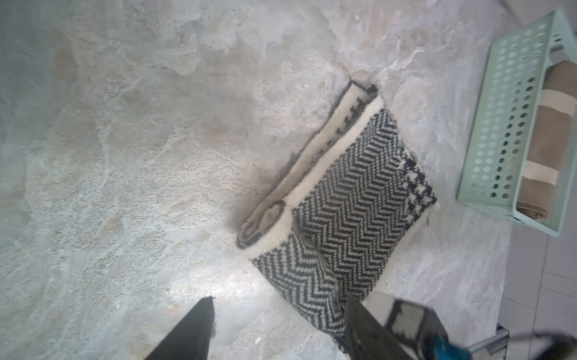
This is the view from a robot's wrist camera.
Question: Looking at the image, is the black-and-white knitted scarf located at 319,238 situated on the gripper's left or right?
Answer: Right.

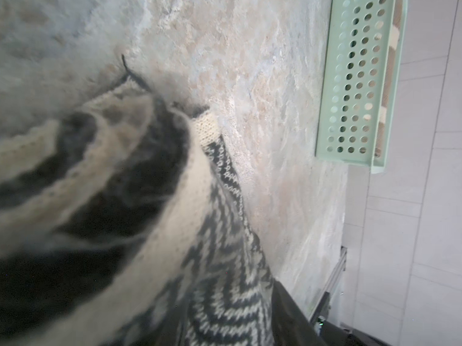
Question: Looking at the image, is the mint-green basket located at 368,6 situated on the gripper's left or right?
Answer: Right.

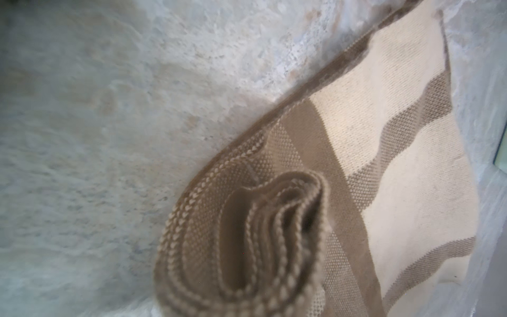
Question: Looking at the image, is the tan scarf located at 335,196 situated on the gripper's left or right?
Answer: Right.

